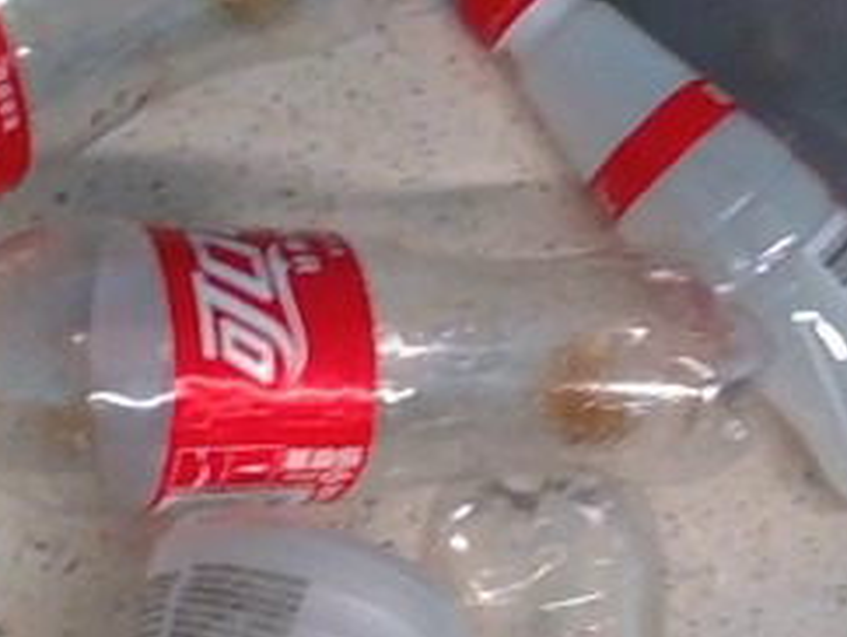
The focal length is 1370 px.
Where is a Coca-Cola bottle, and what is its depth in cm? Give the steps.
Location: (138, 369)
Endpoints: (225, 232), (225, 495)
Span in pixels = 495 − 232 = 263 px
Real span ≈ 5.4 cm
Depth = focal length × real span ÷ span in pixels = 1370 × 5.4 ÷ 263 = 28.1 cm
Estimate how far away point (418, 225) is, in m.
0.370
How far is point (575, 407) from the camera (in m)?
0.321
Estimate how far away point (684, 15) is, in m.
0.377
